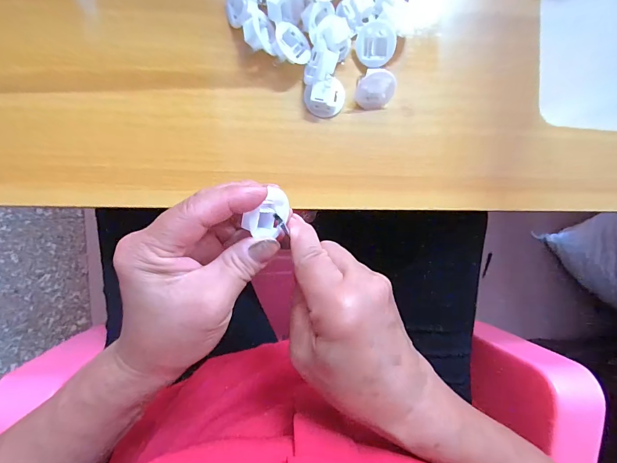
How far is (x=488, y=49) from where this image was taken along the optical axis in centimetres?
30.2

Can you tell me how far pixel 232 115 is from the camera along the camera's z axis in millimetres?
277

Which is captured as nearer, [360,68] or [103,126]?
[103,126]

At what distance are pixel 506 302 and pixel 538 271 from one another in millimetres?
113

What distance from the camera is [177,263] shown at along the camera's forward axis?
0.610ft

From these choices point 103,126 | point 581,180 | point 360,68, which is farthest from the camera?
point 581,180

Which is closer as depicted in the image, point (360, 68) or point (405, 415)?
point (405, 415)

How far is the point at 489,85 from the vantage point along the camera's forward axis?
303 mm

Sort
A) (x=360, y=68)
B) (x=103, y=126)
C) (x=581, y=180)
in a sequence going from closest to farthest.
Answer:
(x=103, y=126) < (x=360, y=68) < (x=581, y=180)

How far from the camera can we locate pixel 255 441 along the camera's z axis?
0.639 feet

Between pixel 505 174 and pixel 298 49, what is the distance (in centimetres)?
20.6

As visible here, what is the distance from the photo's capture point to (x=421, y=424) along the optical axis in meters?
0.192

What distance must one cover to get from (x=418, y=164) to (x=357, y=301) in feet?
0.527

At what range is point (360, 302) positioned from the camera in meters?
0.177

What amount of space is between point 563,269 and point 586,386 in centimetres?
62.5

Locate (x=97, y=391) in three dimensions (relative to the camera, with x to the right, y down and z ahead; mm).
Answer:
(-114, 86, 188)

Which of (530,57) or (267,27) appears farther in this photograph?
(530,57)

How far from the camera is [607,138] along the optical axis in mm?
320

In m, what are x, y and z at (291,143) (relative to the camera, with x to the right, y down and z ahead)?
(-0.014, -0.071, 0.284)

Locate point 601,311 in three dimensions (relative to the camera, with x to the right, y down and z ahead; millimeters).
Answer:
(646, 176, 769)

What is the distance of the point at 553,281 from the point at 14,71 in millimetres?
1029

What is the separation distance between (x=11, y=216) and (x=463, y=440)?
85.6 cm

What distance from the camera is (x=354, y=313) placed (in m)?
0.175
